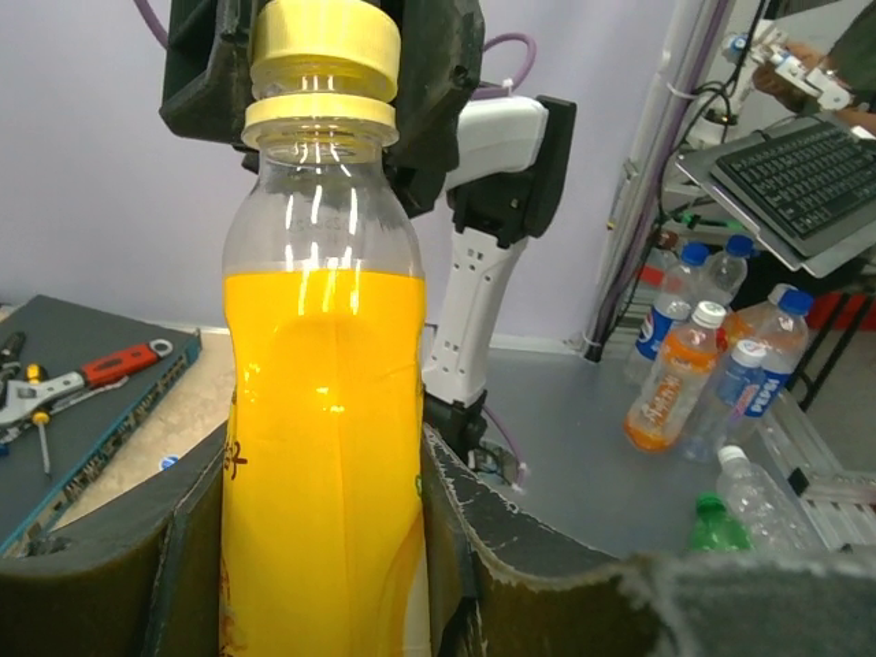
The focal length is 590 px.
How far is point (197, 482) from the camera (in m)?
0.097
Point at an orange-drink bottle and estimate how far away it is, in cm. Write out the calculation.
Position in the image: (689, 352)
Endpoints: (656, 365), (701, 388)
Apparent size = √((701 − 656)² + (388 − 365)²) = 51 px
Physical size ≈ 5.9 cm
Depth = focal length × physical size ÷ apparent size = 590 × 5.9 ÷ 51 = 68.3 cm
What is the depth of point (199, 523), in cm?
8.4
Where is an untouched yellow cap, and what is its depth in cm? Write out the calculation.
Position in the image: (311, 30)
Endpoints: (254, 37), (398, 53)
Apparent size = √((398 − 254)² + (53 − 37)²) = 145 px
Physical size ≈ 2.7 cm
Depth = focal length × physical size ÷ apparent size = 590 × 2.7 ÷ 145 = 11.0 cm
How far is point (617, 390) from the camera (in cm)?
90.0
